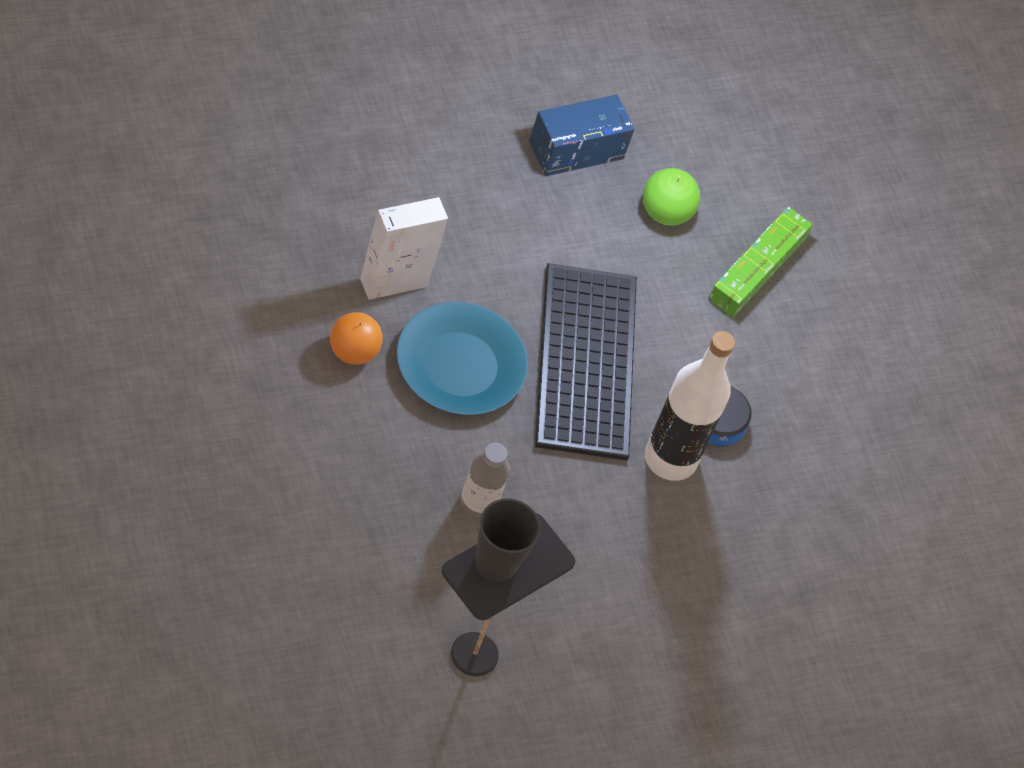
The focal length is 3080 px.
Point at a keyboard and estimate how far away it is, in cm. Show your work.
Location: (586, 362)
Opposite edges: (540, 359), (632, 364)
Size in the image = sqrt((632 - 540)**2 + (364 - 359)**2) = 92 px
Real size ~ 13.0 cm
Depth = focal length * real size / size in the image = 3080 * 13.0 / 92 = 435.2 cm
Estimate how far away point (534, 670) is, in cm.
404.0
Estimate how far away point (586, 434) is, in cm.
422.7
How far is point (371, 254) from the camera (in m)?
4.240
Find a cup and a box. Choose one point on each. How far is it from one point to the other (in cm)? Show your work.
Cup: pixel (505, 538), depth ~ 381.8 cm
Box: pixel (581, 135), depth ~ 442.2 cm
Offset in the image plane ~ 55.9 cm
Depth offset = 442.2 - 381.8 = 60.4 cm
Straight-line distance = sqrt(offset in the image plane**2 + depth offset**2) = sqrt(55.9**2 + 60.4**2) = 82.3 cm
